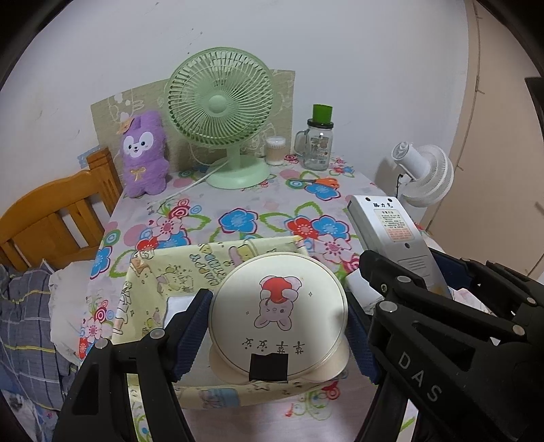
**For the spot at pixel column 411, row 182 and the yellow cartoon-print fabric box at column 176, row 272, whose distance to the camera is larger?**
spot at pixel column 411, row 182

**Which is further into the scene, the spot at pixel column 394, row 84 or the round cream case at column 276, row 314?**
spot at pixel column 394, row 84

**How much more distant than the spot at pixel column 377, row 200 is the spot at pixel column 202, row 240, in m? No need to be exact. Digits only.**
0.21

